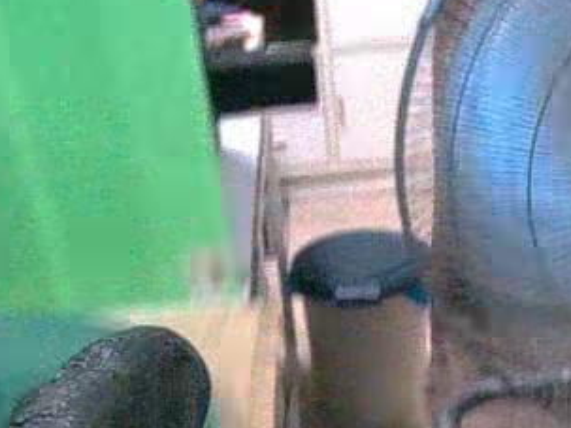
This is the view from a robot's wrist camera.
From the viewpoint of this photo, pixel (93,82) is 359 mm away.
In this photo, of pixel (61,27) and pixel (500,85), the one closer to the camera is pixel (61,27).
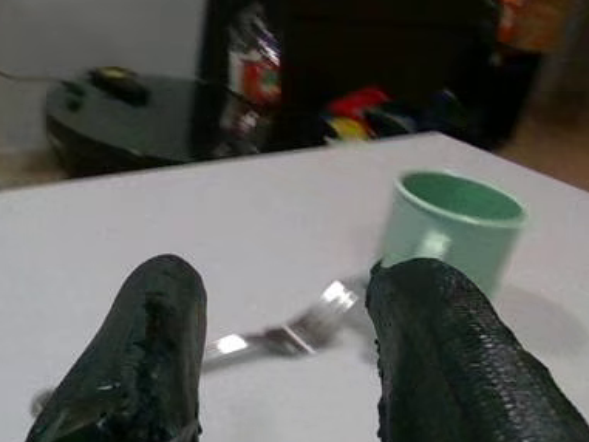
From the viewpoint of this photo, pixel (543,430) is 60 mm away.
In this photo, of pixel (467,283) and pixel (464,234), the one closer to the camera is pixel (467,283).
